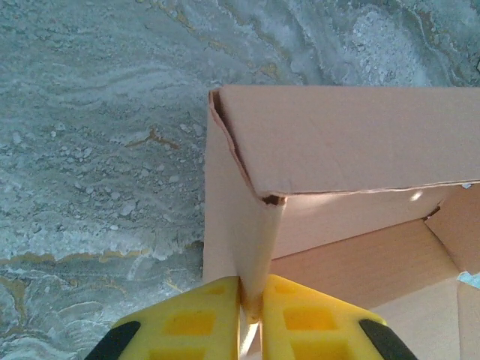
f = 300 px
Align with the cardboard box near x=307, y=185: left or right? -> Right.
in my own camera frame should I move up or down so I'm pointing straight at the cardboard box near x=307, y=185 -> Up.
